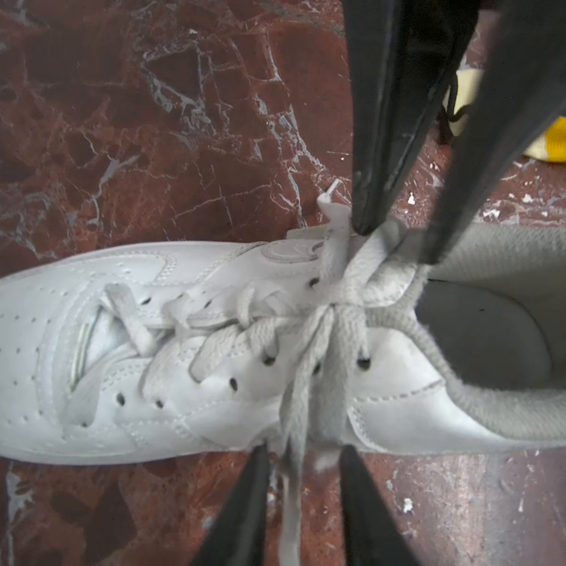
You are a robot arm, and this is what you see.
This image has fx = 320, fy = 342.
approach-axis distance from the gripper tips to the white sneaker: 2 cm.
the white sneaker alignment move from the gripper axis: 5 cm left, 2 cm up.
